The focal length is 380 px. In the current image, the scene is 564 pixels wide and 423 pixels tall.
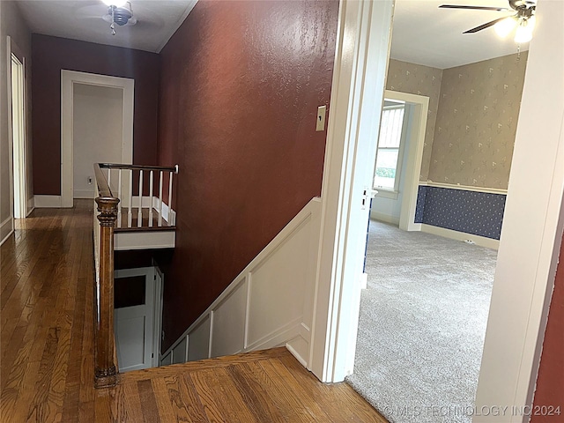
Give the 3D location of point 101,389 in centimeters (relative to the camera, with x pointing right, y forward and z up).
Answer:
(-76, 160, -75)

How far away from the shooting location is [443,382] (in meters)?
1.83

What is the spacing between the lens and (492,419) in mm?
985

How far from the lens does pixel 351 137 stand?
1.66 meters

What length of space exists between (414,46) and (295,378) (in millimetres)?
4579

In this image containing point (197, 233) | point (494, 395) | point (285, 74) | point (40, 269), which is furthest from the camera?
point (197, 233)

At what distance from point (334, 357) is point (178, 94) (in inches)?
163

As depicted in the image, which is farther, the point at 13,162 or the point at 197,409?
the point at 13,162

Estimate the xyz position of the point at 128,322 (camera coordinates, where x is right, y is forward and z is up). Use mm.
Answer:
(-2352, 5824, -1692)

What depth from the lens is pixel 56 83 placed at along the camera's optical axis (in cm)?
563

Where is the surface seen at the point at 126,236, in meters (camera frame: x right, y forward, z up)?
(-1.86, 4.56, -0.30)

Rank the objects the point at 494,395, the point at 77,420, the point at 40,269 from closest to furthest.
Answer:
1. the point at 494,395
2. the point at 77,420
3. the point at 40,269

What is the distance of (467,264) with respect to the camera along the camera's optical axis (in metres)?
4.11

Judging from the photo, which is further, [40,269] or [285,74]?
[40,269]

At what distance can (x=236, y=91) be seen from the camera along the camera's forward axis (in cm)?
294

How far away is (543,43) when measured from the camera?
896mm

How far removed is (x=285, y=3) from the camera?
2.19 metres

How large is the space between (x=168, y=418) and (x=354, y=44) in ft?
5.51

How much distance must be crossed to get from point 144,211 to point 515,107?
536cm

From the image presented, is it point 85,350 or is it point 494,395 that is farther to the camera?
point 85,350

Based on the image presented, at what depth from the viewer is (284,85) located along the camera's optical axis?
2229 mm

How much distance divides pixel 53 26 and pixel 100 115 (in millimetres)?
2005

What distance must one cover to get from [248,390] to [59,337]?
1092 mm
